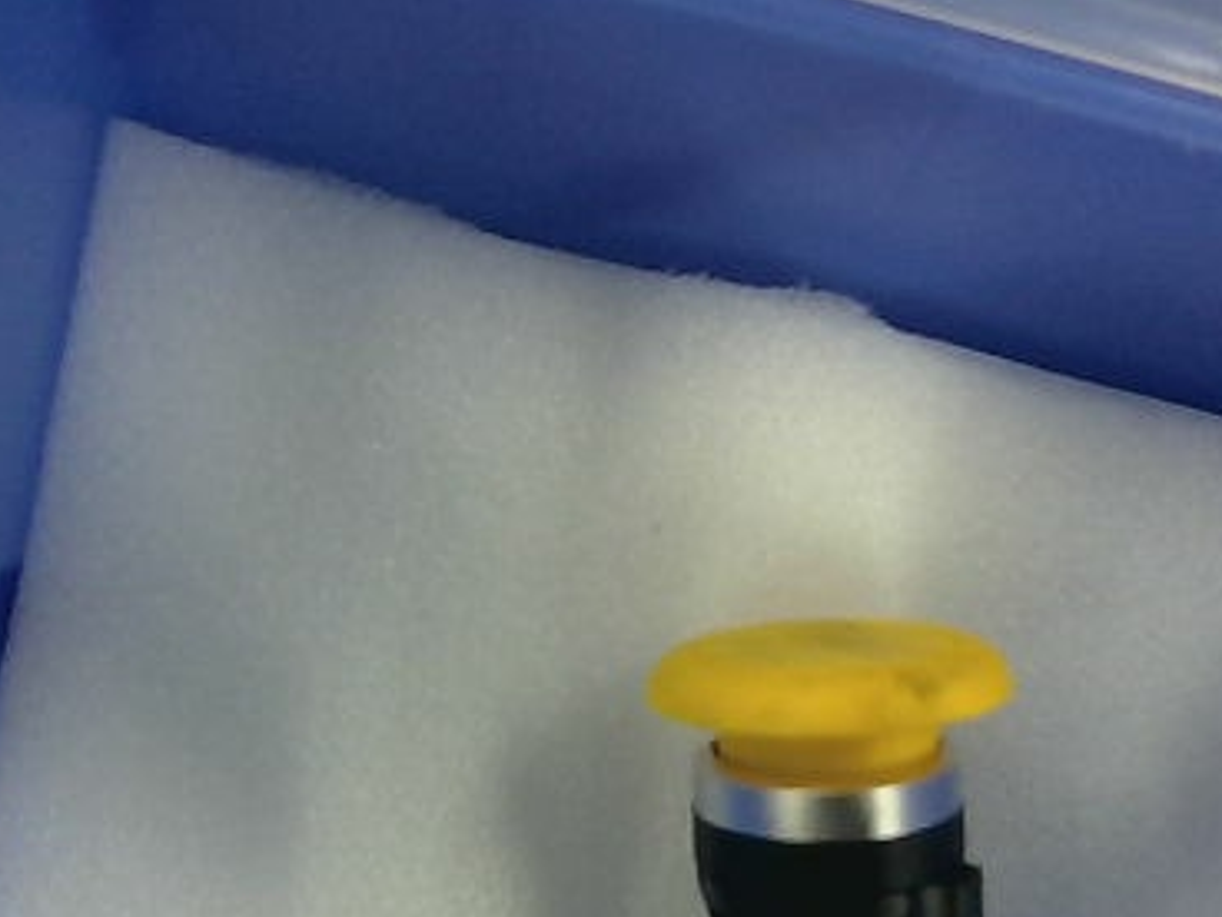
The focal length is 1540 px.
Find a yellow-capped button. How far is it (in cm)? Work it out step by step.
Pixel: (801, 699)
Opposite edges: (652, 702), (1004, 702)
Apparent span = 1004 − 652 = 352 px
Real span ≈ 4.0 cm
Distance = focal length × real span / apparent span = 1540 × 4.0 / 352 = 17.5 cm
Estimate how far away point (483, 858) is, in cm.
19.2
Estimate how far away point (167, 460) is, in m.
0.182
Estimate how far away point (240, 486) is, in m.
0.183
